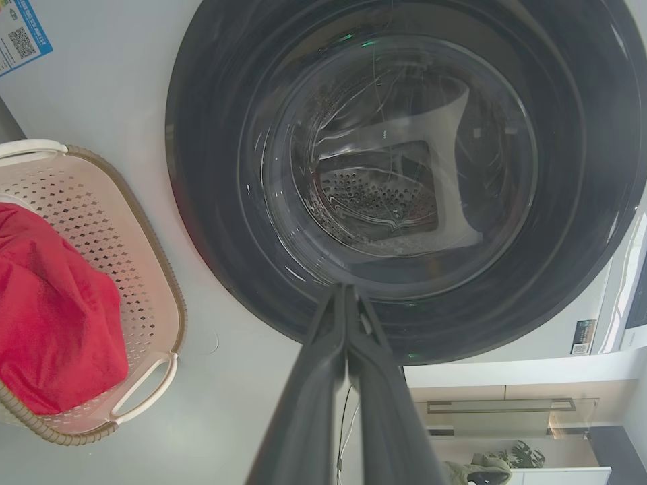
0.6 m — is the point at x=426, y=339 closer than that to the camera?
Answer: yes
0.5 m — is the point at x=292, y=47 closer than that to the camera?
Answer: yes
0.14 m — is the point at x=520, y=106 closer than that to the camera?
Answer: no
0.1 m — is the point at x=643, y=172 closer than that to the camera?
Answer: no
